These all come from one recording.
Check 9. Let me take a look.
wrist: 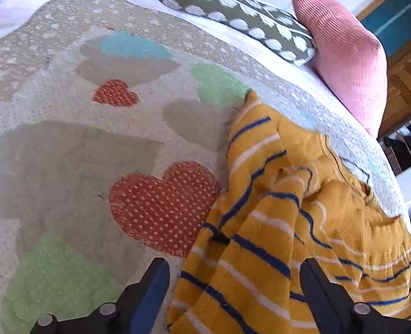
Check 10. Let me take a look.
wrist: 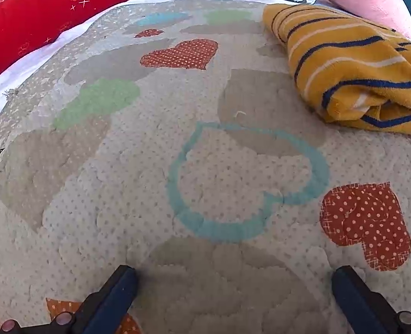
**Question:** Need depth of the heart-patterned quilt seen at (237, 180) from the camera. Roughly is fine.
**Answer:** 126 millimetres

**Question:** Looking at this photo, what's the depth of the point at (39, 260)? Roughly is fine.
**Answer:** 105 millimetres

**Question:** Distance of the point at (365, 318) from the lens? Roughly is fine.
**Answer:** 56 millimetres

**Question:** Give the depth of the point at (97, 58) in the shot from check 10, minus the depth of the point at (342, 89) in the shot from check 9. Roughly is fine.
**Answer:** -225 millimetres

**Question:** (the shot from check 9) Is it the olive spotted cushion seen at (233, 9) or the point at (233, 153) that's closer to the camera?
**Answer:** the point at (233, 153)

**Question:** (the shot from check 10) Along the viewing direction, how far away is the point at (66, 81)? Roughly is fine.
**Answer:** 253 millimetres

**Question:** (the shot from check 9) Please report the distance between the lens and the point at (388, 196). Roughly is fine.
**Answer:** 392 millimetres

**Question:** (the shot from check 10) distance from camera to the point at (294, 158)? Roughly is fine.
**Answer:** 132 millimetres

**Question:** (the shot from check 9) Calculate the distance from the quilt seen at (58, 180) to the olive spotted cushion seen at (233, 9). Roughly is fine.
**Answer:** 451 millimetres

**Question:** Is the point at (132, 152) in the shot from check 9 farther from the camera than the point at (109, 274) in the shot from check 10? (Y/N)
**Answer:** Y

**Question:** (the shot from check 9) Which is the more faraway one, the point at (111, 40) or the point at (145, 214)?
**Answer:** the point at (111, 40)

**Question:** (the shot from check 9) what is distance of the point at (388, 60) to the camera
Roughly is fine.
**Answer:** 2130 millimetres

